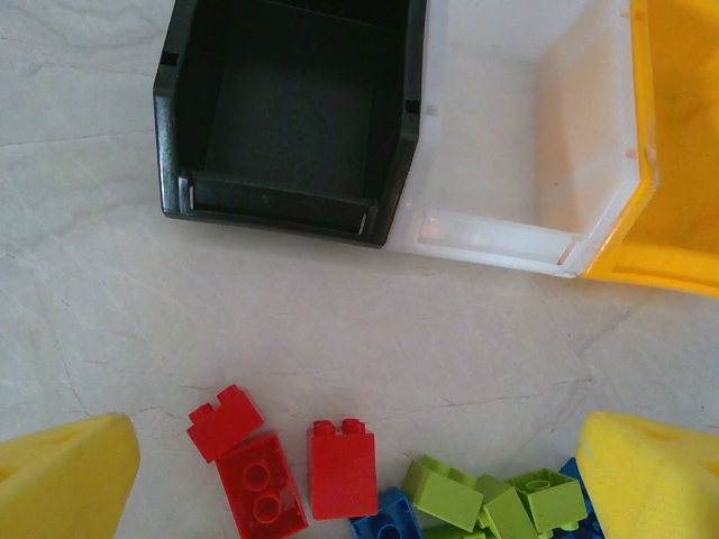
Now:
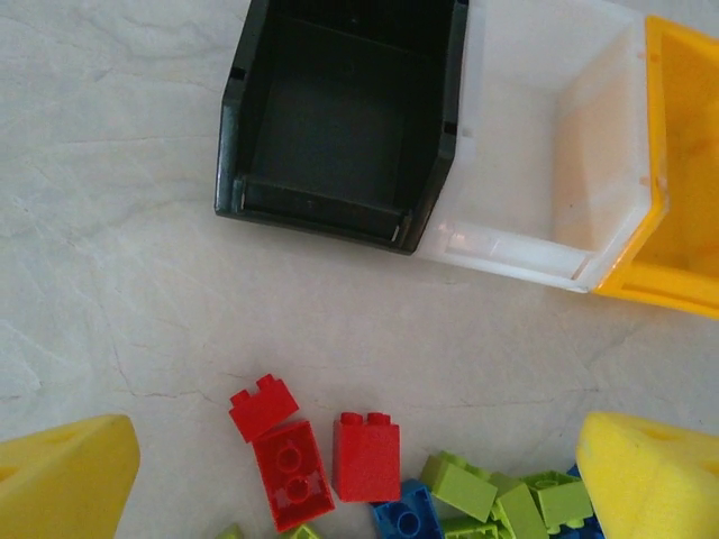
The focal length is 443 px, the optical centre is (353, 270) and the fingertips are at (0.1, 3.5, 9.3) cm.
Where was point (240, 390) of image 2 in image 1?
[201, 405]
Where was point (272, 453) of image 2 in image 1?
[237, 470]
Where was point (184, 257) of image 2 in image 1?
[137, 264]
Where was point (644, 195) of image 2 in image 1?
[632, 169]
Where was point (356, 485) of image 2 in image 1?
[330, 500]
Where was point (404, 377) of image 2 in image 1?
[382, 379]
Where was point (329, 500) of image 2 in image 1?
[302, 518]
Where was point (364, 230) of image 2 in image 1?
[327, 224]
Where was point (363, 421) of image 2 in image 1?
[336, 430]
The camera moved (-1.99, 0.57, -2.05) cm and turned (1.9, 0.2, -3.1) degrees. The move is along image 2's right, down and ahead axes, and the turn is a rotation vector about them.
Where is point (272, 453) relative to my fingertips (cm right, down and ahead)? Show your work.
Same point in image 1: (237, 470)
Lens distortion: small
Corrected for the turn = (237, 470) rotated by (-1.9, -0.2, 3.1) degrees = (222, 481)
Parallax in x = 222 - 272 = -50 px
Pixels from centre = 222 - 353 = -131 px
Depth = (focal length · move right - pixels from centre · move ahead) / parallax = (443 · (-1.99) - (-131) · (-2.05)) / (-50) = (-881.57 - 268.55) / (-50) = -1150.12 / (-50) = 23.0 cm
Right of the camera = (x - centre x) · depth / focal length = (272 - 353) · 23.0 / 443 = -4.2 cm
Down from the camera = (y - centre y) · depth / focal length = (453 - 270) · 23.0 / 443 = 9.5 cm
From the fingertips = (right, down, depth) - fingertips = (-4.2, 9.5, 23.0) - (0.1, 3.5, 9.3) = (-4.3, 6.0, 13.7) cm
Would the fingertips close on that exact spot? no
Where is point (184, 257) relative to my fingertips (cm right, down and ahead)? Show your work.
Same point in image 1: (137, 264)
Lens distortion: small
Corrected for the turn = (137, 264) rotated by (-1.9, -0.2, 3.1) degrees = (135, 267)
Parallax in x = 135 - 184 = -49 px
Pixels from centre = 135 - 353 = -218 px
Depth = (focal length · move right - pixels from centre · move ahead) / parallax = (443 · (-1.99) - (-218) · (-2.05)) / (-49) = (-881.57 - 446.9) / (-49) = -1328.47 / (-49) = 27.1 cm
Right of the camera = (x - centre x) · depth / focal length = (184 - 353) · 27.1 / 443 = -10.3 cm
Down from the camera = (y - centre y) · depth / focal length = (257 - 270) · 27.1 / 443 = -0.8 cm
From the fingertips = (right, down, depth) - fingertips = (-10.3, -0.8, 27.1) - (0.1, 3.5, 9.3) = (-10.4, -4.3, 17.8) cm
Would the fingertips close on that exact spot? no
